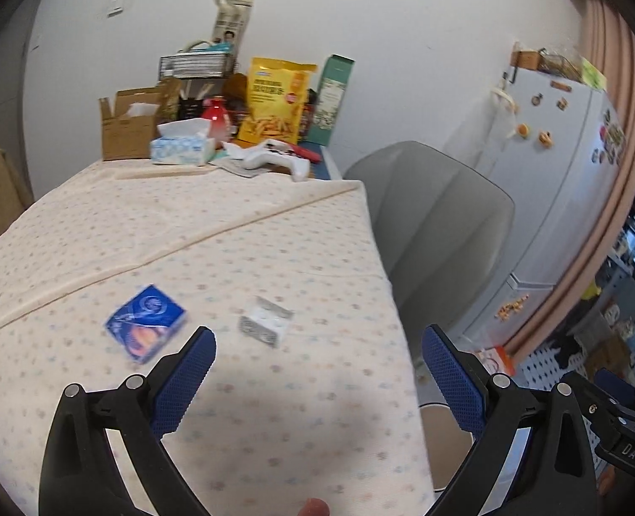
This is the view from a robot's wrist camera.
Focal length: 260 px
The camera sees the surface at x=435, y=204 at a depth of 595 millimetres.
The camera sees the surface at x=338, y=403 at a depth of 204 millimetres.
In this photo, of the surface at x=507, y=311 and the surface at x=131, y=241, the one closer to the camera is the surface at x=131, y=241.
